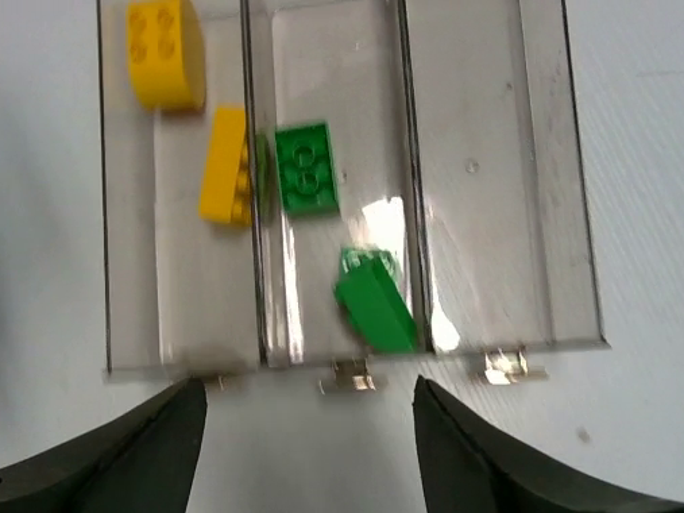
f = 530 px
Operator: Split the photo with one vertical cut so the yellow brick located at (163, 30) and the green brick located at (305, 158) land in different parts: is the green brick located at (305, 158) in the right or left part? Return JSON.
Robot: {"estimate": "right"}
Operator: If the yellow brick located at (163, 30) and the green brick located at (305, 158) were packed into a tray keeping their left-to-right order from the photo, which end would the yellow brick located at (163, 30) go in, right or left? Return JSON.
Robot: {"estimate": "left"}
